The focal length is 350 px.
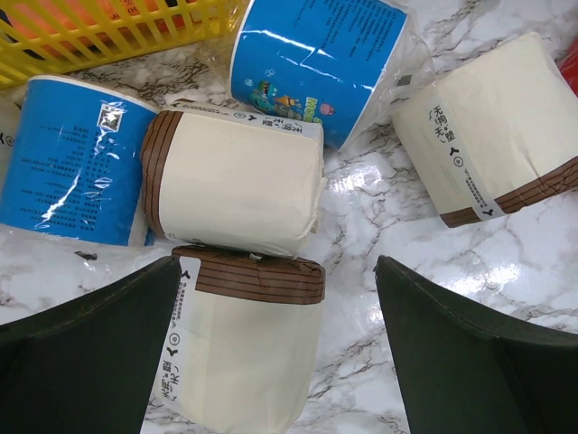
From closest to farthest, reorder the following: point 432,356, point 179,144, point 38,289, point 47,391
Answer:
point 47,391 < point 432,356 < point 179,144 < point 38,289

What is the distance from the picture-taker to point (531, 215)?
34.2 cm

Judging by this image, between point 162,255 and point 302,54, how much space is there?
8.39 inches

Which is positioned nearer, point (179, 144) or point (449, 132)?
point (179, 144)

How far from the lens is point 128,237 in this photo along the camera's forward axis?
24.5 centimetres

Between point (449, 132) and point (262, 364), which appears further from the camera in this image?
point (449, 132)

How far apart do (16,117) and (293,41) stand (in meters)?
0.245

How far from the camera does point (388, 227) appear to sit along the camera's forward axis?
337 millimetres

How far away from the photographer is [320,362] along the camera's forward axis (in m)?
0.329

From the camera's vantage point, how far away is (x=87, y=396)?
8.4 cm

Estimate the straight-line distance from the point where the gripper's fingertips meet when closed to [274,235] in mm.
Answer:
80

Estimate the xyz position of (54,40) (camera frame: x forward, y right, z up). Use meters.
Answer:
(0.268, -0.182, 0.139)

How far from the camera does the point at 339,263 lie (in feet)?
1.094

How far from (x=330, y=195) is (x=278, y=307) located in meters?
0.142

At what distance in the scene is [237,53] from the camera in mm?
245

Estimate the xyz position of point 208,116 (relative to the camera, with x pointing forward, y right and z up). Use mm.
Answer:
(228, -54, 68)

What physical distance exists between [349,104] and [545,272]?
262mm

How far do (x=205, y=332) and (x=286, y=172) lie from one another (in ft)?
0.374

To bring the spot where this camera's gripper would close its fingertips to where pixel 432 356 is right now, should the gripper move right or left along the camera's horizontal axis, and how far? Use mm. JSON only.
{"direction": "right", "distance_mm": 44}

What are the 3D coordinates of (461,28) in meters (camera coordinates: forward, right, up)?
(0.348, 0.170, 0.192)

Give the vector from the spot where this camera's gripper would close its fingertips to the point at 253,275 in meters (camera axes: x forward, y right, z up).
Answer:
(0.077, -0.018, -0.016)

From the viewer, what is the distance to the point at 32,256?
0.324 meters

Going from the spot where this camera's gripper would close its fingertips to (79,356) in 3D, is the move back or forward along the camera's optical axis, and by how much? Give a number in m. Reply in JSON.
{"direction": "back", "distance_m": 0.068}

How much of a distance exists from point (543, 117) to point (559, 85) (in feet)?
0.092

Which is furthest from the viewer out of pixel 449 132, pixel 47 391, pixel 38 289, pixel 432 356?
pixel 38 289

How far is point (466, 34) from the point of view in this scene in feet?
1.142

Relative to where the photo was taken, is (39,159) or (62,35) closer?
(39,159)
